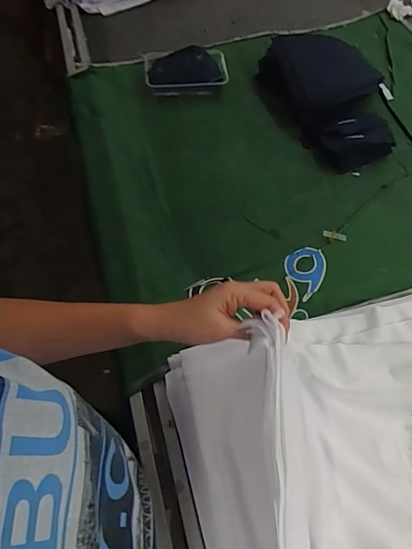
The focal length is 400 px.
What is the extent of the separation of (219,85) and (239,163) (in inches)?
8.32

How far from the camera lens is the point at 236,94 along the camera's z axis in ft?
2.914

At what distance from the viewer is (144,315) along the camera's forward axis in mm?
410

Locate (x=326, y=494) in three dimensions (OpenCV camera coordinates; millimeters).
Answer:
(122, 222, 393)

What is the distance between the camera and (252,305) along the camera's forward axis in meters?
0.397

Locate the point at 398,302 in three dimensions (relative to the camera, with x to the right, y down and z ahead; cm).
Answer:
(27.1, 3.9, 54.7)

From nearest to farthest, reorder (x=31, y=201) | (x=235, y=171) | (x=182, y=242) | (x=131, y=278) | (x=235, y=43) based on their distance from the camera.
(x=131, y=278) < (x=182, y=242) < (x=235, y=171) < (x=235, y=43) < (x=31, y=201)

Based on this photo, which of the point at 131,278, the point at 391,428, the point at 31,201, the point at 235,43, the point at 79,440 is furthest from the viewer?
the point at 31,201

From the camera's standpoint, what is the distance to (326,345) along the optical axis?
50.5cm

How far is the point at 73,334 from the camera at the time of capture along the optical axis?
413 mm

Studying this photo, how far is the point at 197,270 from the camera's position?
2.198 feet

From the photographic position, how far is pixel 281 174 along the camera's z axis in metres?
0.751

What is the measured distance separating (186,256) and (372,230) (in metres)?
0.326

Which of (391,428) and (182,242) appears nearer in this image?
(391,428)

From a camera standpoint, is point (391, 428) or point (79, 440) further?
point (391, 428)

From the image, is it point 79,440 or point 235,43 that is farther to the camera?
point 235,43

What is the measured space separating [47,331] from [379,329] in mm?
404

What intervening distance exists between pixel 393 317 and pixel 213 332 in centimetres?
28.0

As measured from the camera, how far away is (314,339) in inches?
20.23

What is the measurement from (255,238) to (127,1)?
2.734 ft

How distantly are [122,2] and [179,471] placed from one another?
1.160 metres

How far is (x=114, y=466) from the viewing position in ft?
1.154

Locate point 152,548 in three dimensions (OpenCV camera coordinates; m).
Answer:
(-0.052, 0.270, 0.393)
